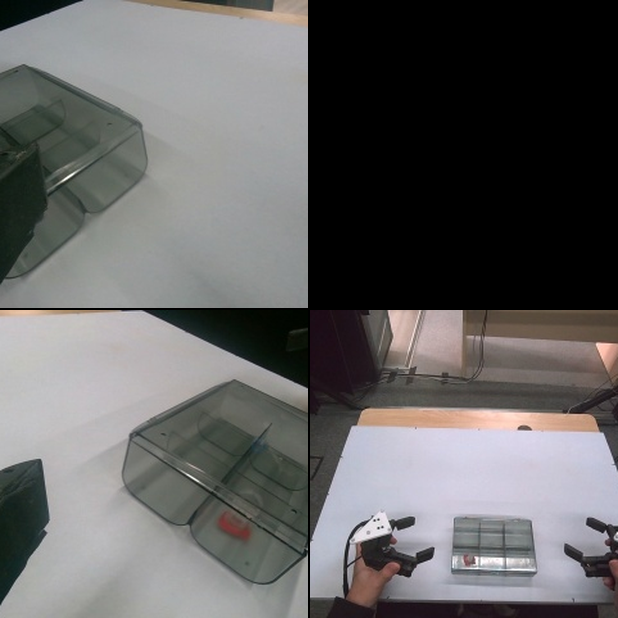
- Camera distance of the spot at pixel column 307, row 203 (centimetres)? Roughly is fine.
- 18 centimetres
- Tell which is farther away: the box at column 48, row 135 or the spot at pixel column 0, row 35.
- the spot at pixel column 0, row 35
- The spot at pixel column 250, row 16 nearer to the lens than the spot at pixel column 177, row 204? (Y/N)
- N
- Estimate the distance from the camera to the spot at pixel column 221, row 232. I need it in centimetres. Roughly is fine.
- 17 centimetres
